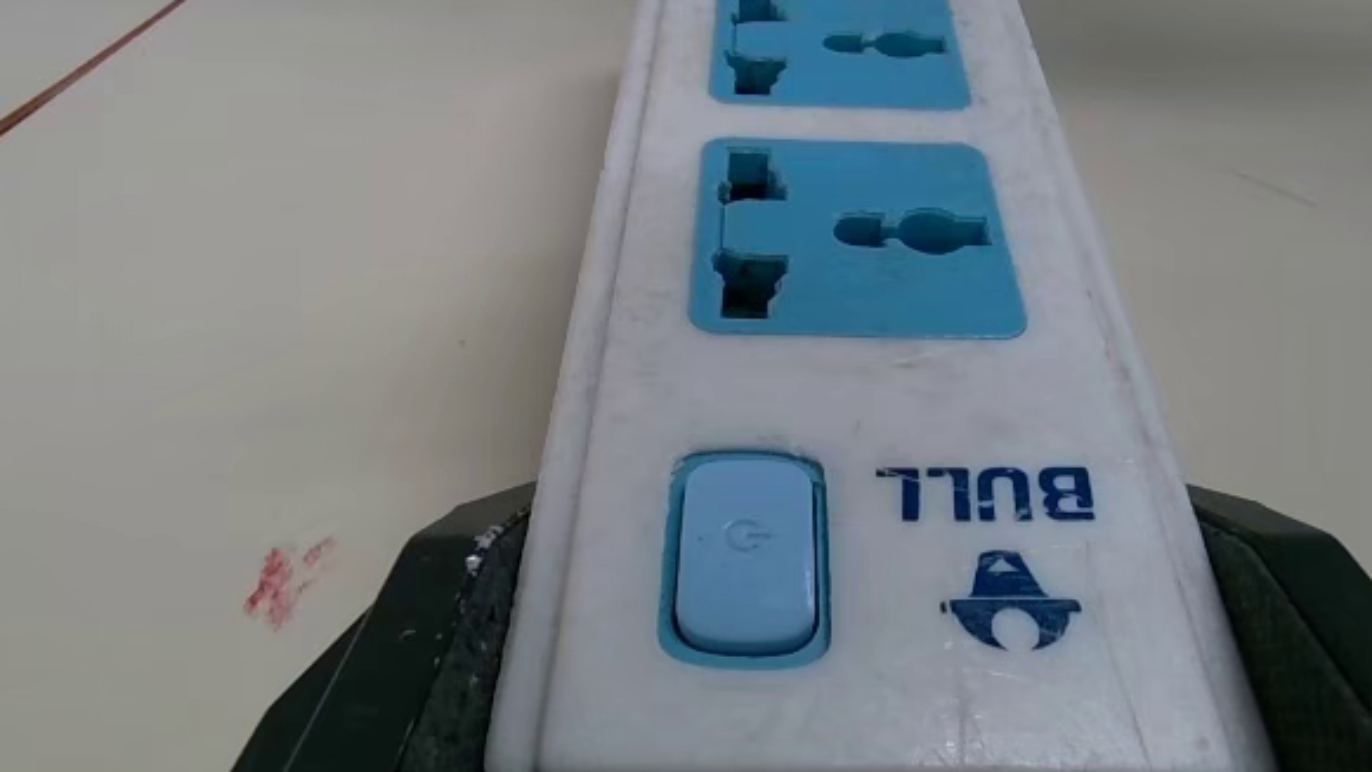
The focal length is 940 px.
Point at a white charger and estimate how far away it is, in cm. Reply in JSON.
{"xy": [867, 636], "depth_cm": 6.9}
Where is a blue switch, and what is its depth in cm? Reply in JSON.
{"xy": [747, 551], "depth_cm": 7.2}
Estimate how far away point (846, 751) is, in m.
0.063
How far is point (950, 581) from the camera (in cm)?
7.1
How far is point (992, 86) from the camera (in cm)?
11.6
